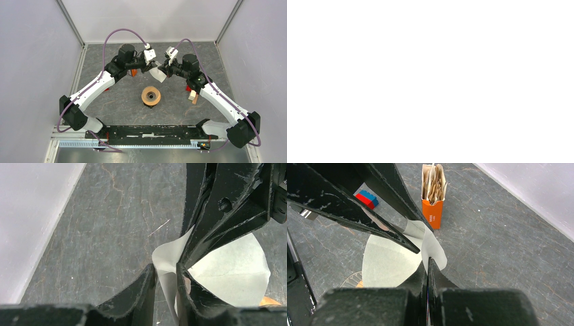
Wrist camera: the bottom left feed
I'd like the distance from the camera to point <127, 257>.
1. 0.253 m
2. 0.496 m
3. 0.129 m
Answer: 2
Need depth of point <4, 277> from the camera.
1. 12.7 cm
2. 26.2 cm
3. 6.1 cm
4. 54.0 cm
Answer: 4
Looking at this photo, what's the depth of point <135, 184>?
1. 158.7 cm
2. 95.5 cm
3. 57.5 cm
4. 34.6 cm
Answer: 3
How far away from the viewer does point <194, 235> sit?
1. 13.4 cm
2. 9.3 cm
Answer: 1
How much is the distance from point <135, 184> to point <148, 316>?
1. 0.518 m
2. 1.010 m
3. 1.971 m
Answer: 1
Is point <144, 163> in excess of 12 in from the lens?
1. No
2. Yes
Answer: 2
